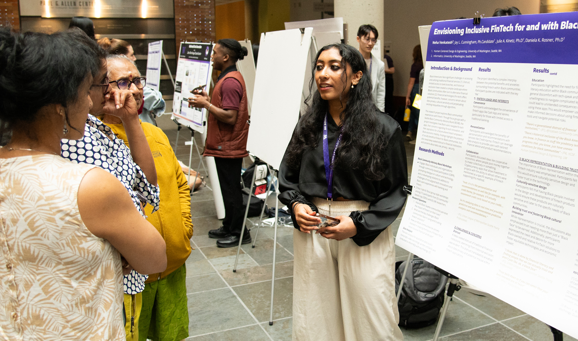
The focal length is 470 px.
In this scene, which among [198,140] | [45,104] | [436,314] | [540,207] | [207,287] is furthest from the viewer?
[198,140]

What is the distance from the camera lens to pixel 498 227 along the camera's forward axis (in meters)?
1.62

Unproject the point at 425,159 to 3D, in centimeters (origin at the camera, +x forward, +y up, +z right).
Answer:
(193, 5, 56)

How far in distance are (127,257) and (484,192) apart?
3.97 ft

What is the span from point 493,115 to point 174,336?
60.2 inches

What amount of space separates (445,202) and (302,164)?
62 centimetres

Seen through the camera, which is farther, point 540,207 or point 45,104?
point 540,207

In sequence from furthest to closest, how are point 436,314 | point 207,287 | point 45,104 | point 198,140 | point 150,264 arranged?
1. point 198,140
2. point 207,287
3. point 436,314
4. point 150,264
5. point 45,104

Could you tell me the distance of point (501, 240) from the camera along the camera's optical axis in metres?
1.62

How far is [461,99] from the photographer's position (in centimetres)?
176

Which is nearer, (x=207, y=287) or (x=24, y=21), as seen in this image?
(x=207, y=287)

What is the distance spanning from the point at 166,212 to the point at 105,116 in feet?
1.40

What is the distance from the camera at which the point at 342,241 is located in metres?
2.00

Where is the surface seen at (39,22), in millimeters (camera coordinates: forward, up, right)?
(11109, 3486, -5863)

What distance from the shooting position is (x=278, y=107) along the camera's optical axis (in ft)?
9.80

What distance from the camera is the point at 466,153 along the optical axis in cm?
173

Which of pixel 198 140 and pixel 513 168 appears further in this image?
pixel 198 140

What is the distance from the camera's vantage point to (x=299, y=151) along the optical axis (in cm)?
208

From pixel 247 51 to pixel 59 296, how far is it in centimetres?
397

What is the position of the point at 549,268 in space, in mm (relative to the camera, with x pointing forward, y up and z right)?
(1468, -306, 810)

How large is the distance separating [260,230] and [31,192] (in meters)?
3.72

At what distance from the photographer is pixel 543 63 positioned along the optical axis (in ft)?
4.80

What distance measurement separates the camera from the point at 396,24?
430 inches
